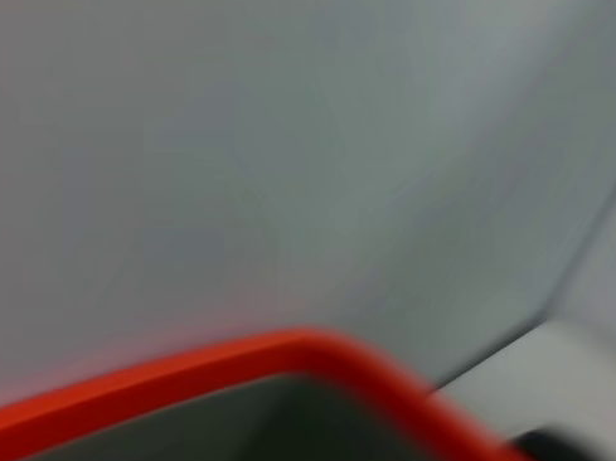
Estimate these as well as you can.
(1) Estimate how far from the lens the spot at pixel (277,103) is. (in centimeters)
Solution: It's roughly 32.0 centimeters from the lens.
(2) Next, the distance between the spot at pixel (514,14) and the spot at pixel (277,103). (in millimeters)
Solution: I'd say 183 millimeters.
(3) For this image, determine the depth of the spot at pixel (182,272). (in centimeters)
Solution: I'd estimate 33.6 centimeters.
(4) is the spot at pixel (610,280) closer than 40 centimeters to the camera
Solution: no
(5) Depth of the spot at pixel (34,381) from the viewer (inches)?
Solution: Roughly 12.0 inches from the viewpoint.
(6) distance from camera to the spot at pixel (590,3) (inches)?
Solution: 19.6 inches or so.
